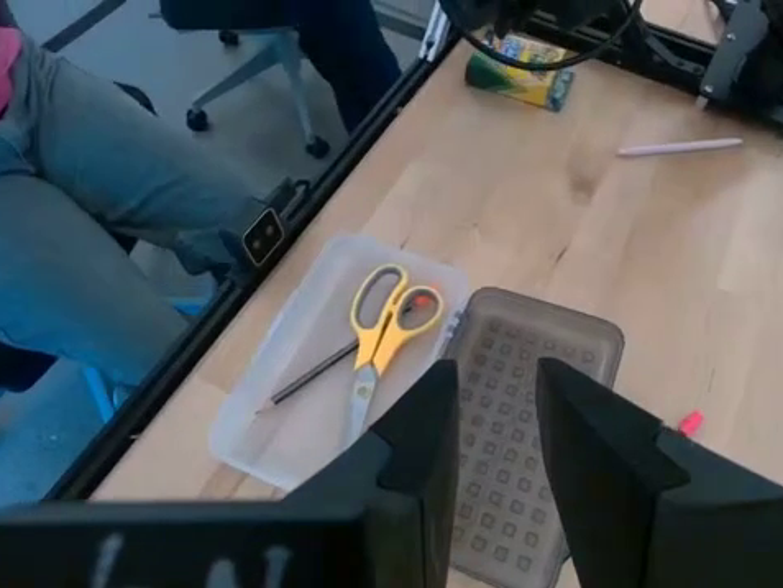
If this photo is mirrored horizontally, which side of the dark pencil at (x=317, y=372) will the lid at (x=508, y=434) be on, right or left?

left

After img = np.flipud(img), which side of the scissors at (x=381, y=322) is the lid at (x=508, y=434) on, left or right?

right

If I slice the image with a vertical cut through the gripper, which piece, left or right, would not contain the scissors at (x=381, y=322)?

right

